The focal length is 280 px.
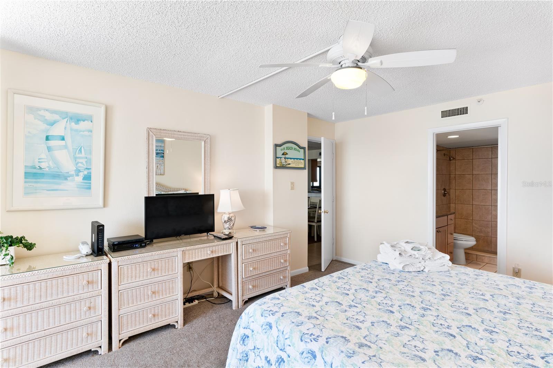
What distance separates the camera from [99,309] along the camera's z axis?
2.22 meters

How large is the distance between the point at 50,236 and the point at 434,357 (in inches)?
115

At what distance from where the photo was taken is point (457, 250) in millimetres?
4910

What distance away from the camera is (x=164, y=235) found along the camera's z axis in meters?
2.77

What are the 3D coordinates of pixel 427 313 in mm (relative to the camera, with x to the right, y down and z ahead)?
(871, 749, 1600)

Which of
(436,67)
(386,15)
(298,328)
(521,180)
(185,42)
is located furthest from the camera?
(521,180)

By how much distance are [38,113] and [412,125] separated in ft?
14.1

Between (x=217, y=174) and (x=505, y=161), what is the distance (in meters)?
3.40

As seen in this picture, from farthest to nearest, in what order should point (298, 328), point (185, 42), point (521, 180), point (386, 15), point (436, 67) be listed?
point (521, 180), point (436, 67), point (185, 42), point (386, 15), point (298, 328)

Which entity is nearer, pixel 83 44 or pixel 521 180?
pixel 83 44

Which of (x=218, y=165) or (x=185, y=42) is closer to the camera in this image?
(x=185, y=42)

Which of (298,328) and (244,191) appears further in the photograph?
(244,191)

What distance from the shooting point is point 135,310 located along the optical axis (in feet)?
7.85

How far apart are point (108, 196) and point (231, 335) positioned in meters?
1.77

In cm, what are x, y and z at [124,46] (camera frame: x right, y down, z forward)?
(-119, -108, 216)

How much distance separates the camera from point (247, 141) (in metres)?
3.75

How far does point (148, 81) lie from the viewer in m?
2.91

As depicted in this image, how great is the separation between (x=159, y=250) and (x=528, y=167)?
3.97 m

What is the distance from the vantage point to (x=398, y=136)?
13.6 feet

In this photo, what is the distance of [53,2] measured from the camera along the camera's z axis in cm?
164

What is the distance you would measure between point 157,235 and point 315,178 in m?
5.67

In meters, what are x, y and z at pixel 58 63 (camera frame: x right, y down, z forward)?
(-1.91, -1.06, 2.43)

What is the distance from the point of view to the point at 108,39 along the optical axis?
80.8 inches
